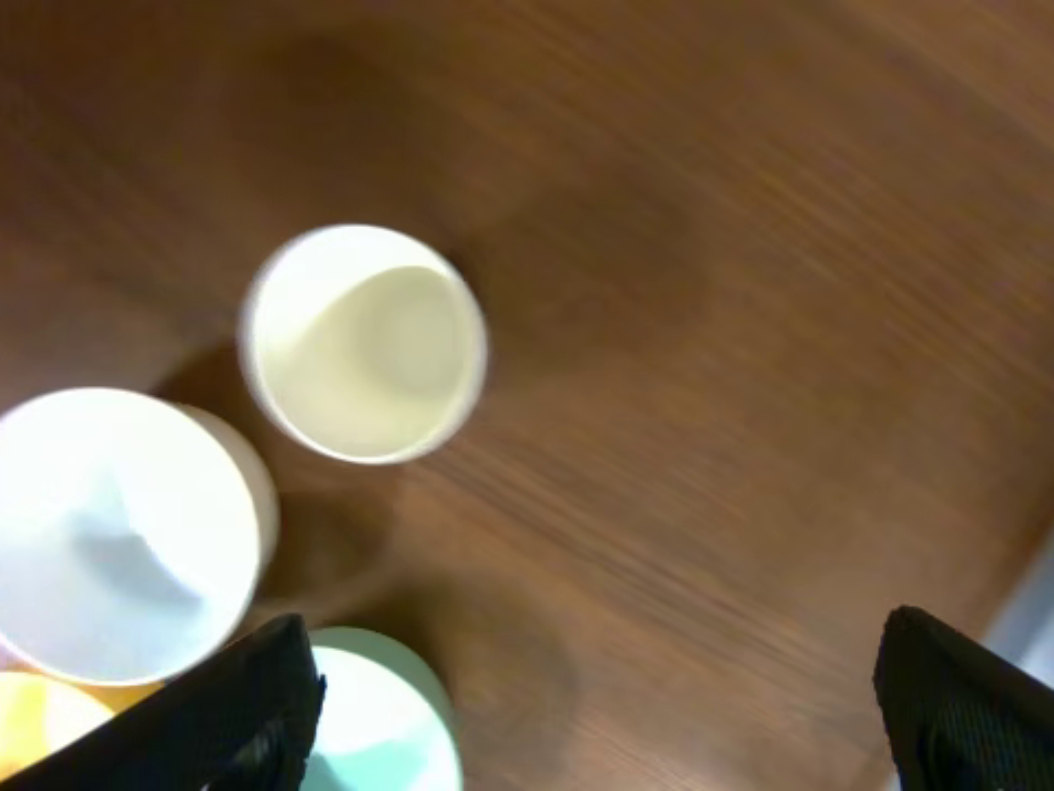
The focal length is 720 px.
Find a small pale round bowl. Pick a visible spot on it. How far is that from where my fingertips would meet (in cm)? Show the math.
Where the fingertips would meet: at (599, 650), depth ~ 9.5 cm
Small pale round bowl: at (113, 497), depth ~ 31.7 cm
Forward = object depth - fingertip depth = 31.7 - 9.5 = 22.2 cm
Right of the fingertips ~ -22.0 cm
Down from the fingertips ~ 1.1 cm
Total distance = sqrt(forward**2 + right**2 + down**2) = sqrt(22.2**2 + (-22.0)**2 + 1.1**2) = 31.3 cm
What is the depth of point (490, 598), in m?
0.327
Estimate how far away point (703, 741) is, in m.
0.334
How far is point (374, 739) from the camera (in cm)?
32.9
